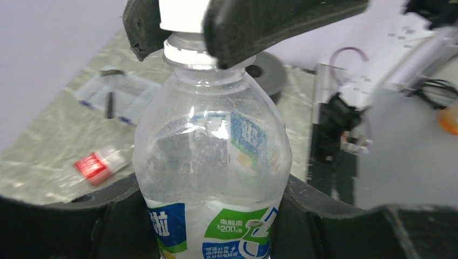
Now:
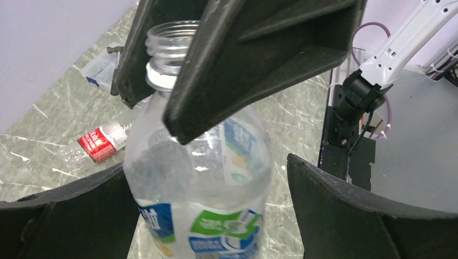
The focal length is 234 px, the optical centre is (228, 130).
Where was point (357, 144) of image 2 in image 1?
[341, 159]
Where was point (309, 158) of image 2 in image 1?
[298, 174]
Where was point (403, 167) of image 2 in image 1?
[383, 179]
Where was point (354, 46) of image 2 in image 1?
[336, 66]
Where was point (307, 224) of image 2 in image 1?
on the gripper
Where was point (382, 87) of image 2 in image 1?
[359, 109]
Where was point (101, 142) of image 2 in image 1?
[98, 166]
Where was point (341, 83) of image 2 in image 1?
[324, 101]
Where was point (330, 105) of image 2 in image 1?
[315, 122]
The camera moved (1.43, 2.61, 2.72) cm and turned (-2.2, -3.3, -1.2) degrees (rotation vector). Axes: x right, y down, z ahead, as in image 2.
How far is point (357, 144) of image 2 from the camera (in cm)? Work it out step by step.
Same point in image 1: (341, 159)
Lens distortion: small
With the camera's turn undone = (341, 159) rotated by (2.2, 3.3, 1.2) degrees = (357, 153)
Shift in y = 153 − 144 = 9 px, too small to triangulate
Depth by eye ≈ 55.8 cm
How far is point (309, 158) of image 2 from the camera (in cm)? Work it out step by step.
Same point in image 1: (298, 174)
Lens distortion: small
With the camera's turn undone = (298, 174) rotated by (2.2, 3.3, 1.2) degrees = (312, 167)
Shift in y = 167 − 158 = 9 px, too small to triangulate
Depth by eye ≈ 54.0 cm
